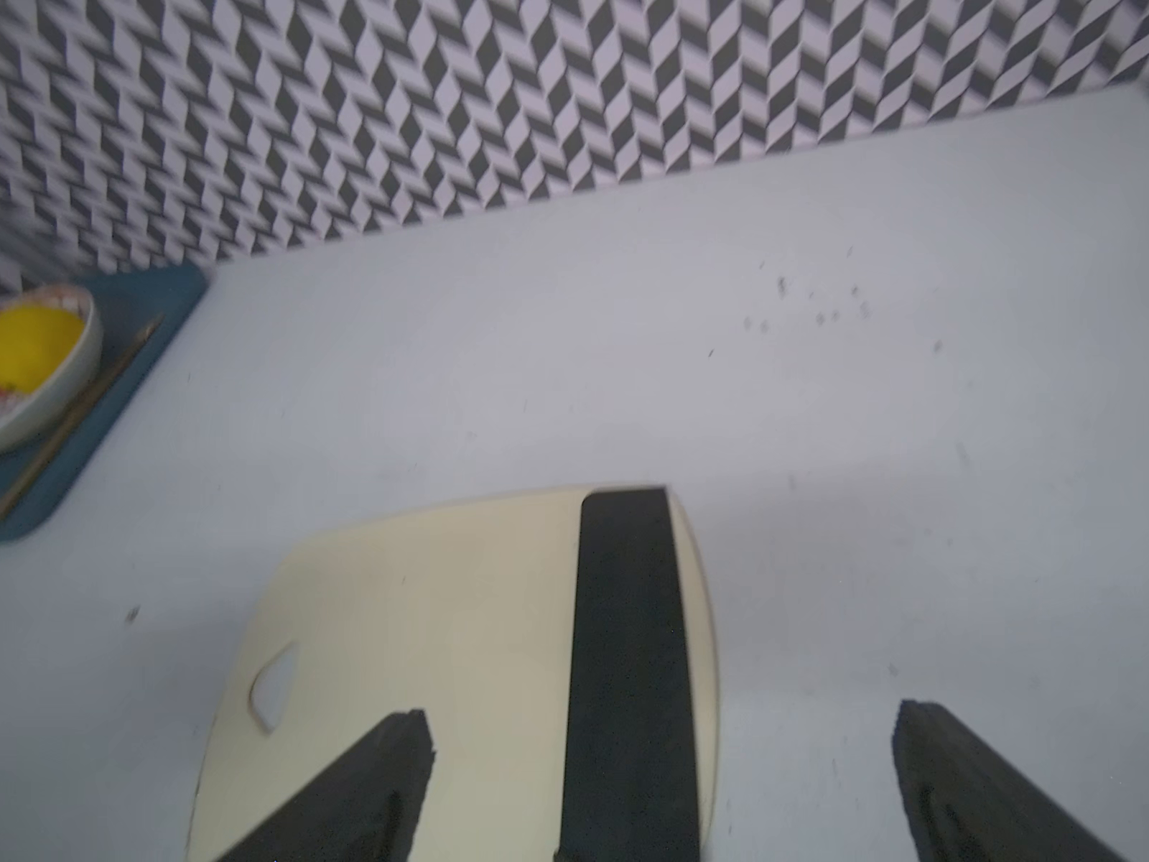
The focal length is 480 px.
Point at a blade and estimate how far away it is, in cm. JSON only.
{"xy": [630, 633], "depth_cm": 25.7}
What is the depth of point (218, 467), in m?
0.373
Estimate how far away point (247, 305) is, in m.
0.479
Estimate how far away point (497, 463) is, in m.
0.328
